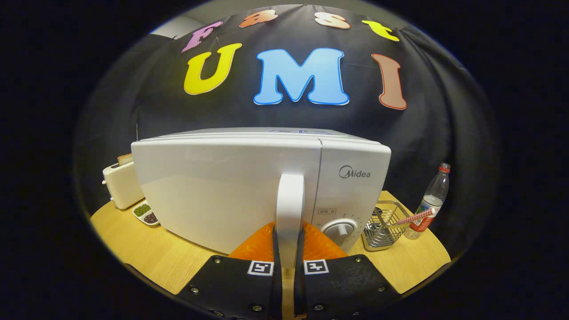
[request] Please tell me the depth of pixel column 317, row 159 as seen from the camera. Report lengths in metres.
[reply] 0.116 metres
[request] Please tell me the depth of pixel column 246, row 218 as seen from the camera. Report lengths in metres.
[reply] 0.142 metres
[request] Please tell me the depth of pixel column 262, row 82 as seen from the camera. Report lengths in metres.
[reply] 0.448 metres
